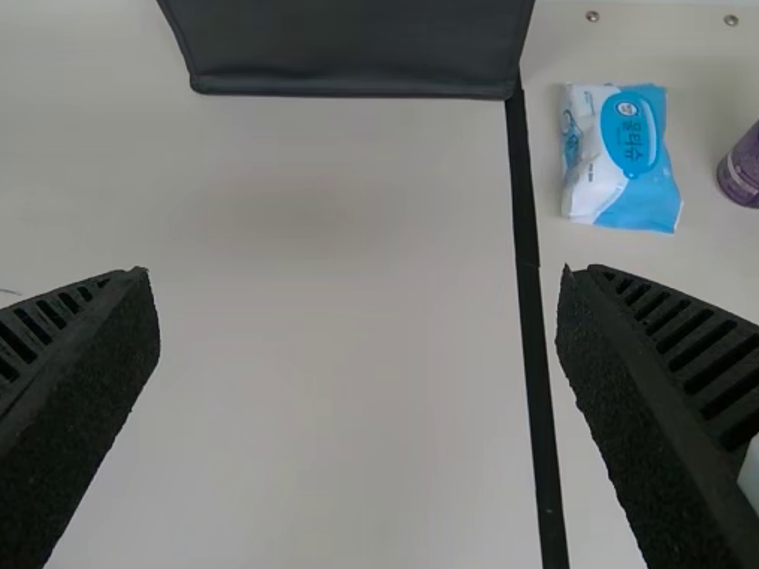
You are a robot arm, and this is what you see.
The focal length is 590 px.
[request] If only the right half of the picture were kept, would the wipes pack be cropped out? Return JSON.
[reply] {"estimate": "no"}
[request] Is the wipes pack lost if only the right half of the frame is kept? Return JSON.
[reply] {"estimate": "no"}
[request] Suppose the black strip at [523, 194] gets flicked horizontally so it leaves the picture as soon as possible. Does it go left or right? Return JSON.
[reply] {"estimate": "right"}
